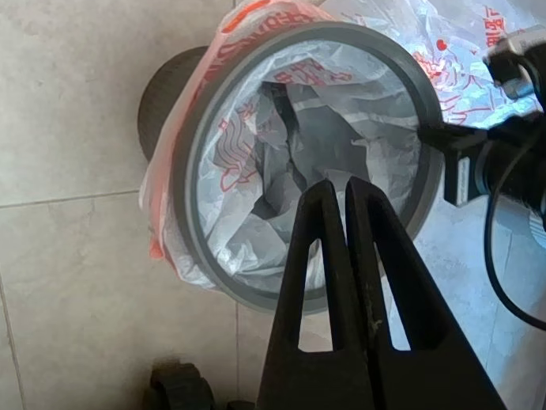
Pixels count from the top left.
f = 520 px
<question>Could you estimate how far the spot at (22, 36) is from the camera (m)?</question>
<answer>Approximately 0.574 metres.</answer>
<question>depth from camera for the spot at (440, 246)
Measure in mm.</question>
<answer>Maybe 981 millimetres.</answer>
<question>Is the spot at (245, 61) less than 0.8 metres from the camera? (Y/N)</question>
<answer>Y</answer>
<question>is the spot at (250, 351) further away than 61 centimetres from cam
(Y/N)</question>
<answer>Y</answer>
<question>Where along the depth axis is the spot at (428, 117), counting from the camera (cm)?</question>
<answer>I'd say 41.1 centimetres.</answer>
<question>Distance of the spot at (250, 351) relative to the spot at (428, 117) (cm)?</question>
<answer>Best guess: 54.6 centimetres.</answer>
